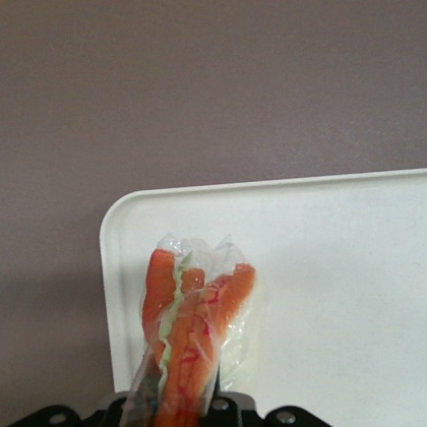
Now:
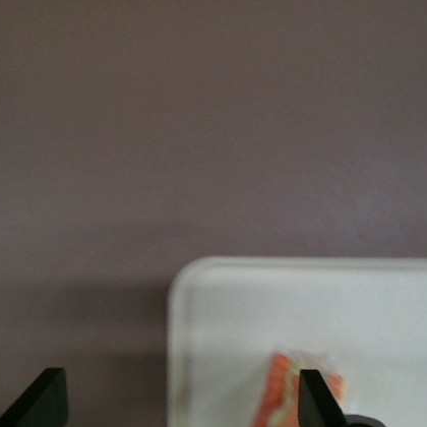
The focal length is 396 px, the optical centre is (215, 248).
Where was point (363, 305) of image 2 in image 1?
[288, 225]
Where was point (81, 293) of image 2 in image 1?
[15, 240]
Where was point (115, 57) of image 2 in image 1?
out of view
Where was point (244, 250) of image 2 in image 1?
[171, 182]
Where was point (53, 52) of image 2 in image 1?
out of view
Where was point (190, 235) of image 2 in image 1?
[117, 172]
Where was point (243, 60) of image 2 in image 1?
out of view
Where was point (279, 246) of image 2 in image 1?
[204, 175]
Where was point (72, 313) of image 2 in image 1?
[8, 261]
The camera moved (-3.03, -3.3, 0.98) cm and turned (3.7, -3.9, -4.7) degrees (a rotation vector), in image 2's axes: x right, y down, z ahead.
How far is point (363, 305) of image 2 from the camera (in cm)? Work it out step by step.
Same point in image 1: (288, 225)
Lens distortion: small
With the camera's turn undone = (288, 225) rotated by (-3.7, 3.9, 4.7) degrees = (317, 258)
Parallax in y = 258 - 305 = -47 px
Pixels from centre = 258 - 248 = 10 px
Depth = (focal length · move down - pixels from centre · move ahead) / parallax = (396 · (-3.3) - 10 · 0.98) / (-47) = (-1306.8 - 9.8) / (-47) = -1316.6 / (-47) = 28.0 cm
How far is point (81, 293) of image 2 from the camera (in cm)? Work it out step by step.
Same point in image 1: (15, 240)
Lens distortion: small
With the camera's turn undone = (15, 240) rotated by (-3.7, 3.9, 4.7) degrees = (48, 251)
Parallax in y = 251 - 293 = -42 px
Pixels from centre = 251 - 248 = 3 px
Depth = (focal length · move down - pixels from centre · move ahead) / parallax = (396 · (-3.3) - 3 · 0.98) / (-42) = (-1306.8 - 2.94) / (-42) = -1309.74 / (-42) = 31.2 cm
